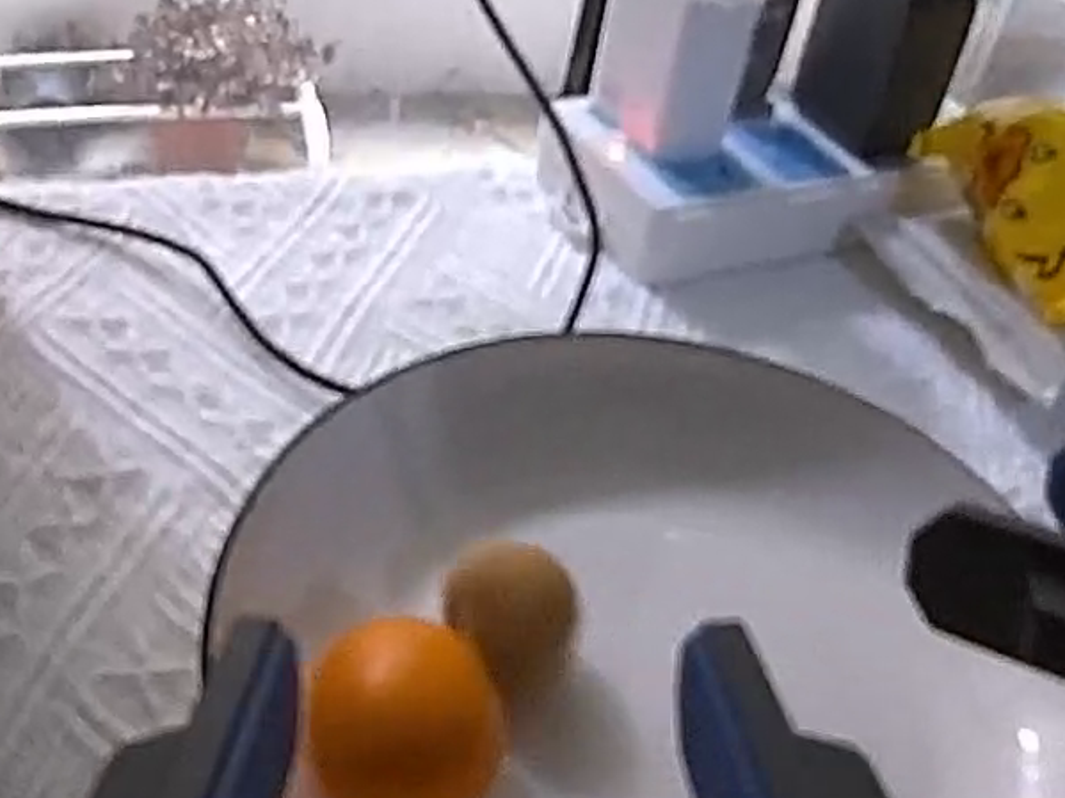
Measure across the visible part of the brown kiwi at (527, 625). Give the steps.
Actual size ≈ 2.7 cm
Endpoints: (468, 548), (559, 668)
Apparent size = √((559 - 468)² + (668 - 548)²) = 151 px
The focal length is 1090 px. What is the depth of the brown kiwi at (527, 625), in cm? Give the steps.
Distance = focal length × actual size / apparent size = 1090 × 2.7 / 151 = 19.5 cm
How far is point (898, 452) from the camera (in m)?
0.243
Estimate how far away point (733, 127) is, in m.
0.359
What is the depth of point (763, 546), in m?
0.244
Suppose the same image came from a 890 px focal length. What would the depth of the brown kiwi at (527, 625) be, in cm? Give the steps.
Distance = focal length × actual size / apparent size = 890 × 2.7 / 151 = 15.9 cm
